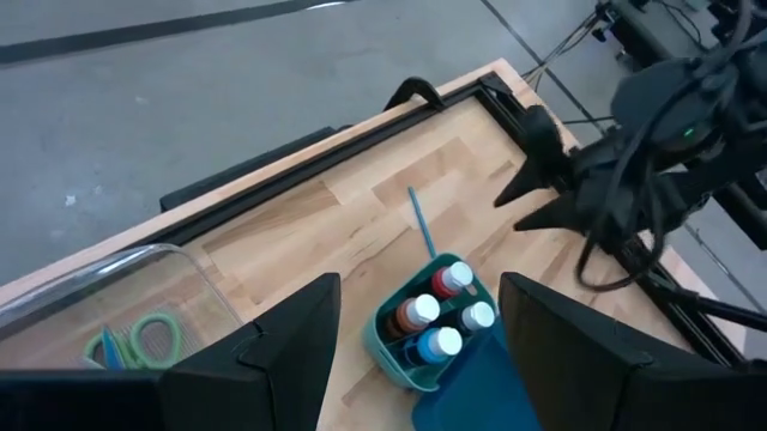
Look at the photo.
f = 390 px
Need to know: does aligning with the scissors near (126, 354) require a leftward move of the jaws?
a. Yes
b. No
a

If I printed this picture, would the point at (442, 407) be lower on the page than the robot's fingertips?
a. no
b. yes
b

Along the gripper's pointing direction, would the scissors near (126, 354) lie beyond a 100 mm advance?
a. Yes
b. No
a

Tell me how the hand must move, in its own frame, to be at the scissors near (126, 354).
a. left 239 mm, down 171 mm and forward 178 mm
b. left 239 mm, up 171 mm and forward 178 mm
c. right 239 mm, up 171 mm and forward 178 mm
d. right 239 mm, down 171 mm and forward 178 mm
a

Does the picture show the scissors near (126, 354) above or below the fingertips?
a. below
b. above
a

